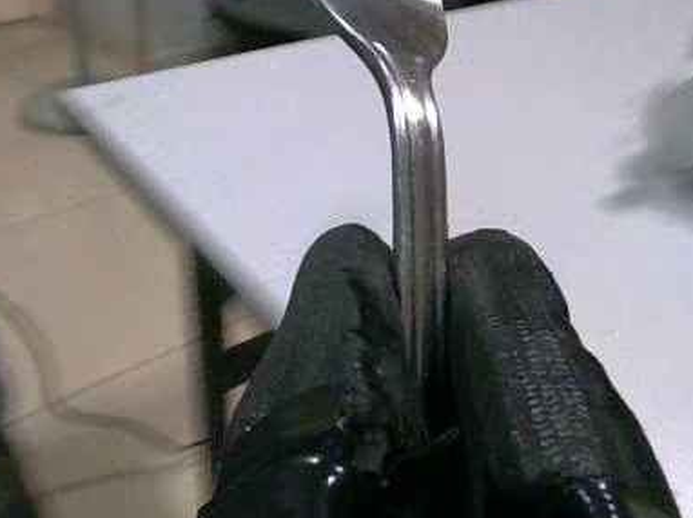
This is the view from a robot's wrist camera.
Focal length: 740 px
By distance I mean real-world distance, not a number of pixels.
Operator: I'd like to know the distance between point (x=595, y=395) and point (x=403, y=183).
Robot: Point (x=403, y=183) lies at a distance from point (x=595, y=395) of about 3.7 centimetres.
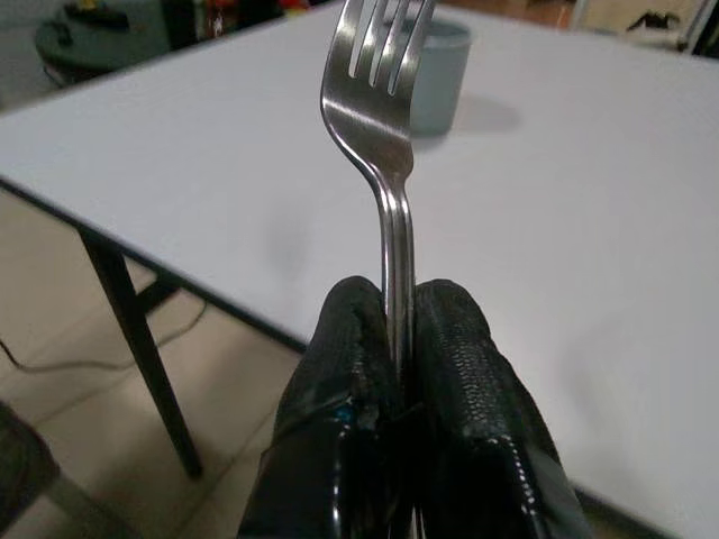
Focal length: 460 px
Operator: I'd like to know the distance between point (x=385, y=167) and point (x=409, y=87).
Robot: Point (x=409, y=87) lies at a distance from point (x=385, y=167) of about 3.3 centimetres.
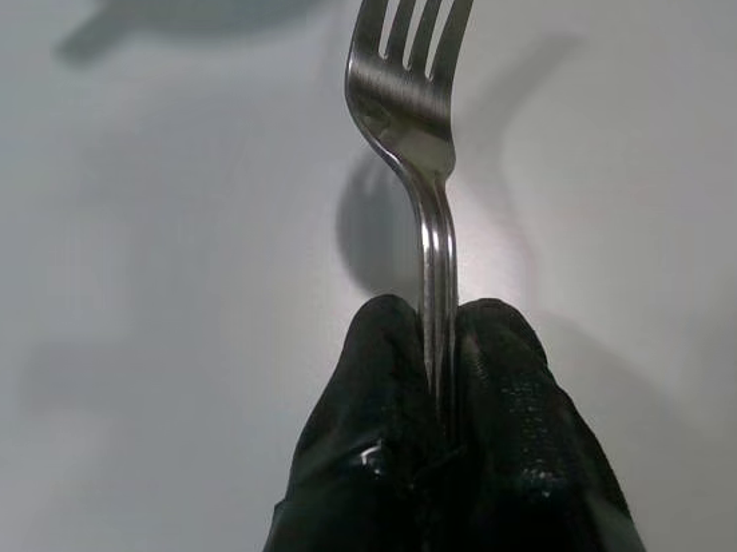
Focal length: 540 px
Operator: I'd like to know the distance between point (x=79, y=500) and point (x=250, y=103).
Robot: Point (x=250, y=103) lies at a distance from point (x=79, y=500) of about 10.3 centimetres.
